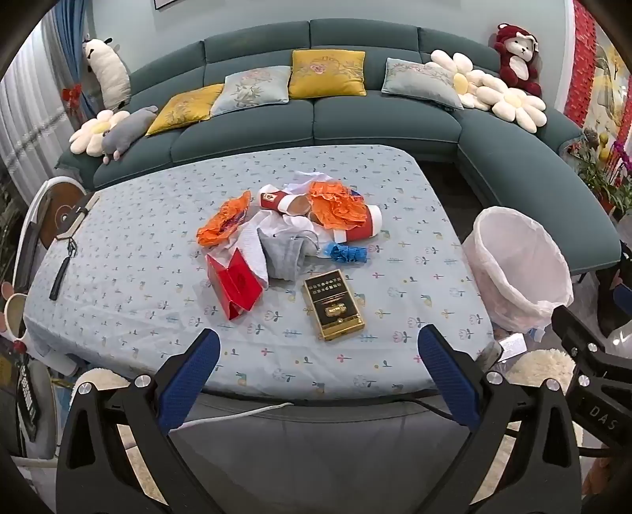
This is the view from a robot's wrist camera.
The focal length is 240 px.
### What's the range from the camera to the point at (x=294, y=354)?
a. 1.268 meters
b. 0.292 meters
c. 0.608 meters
b.

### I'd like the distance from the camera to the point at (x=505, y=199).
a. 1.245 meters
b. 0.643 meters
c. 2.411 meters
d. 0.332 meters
b.

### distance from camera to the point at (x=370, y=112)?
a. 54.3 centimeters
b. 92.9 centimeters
b.

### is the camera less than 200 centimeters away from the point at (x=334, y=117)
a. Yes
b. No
a.

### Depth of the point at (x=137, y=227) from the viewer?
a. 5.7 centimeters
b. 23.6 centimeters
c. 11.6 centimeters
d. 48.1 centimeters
d.

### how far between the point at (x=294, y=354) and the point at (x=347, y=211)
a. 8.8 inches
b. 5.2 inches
a.

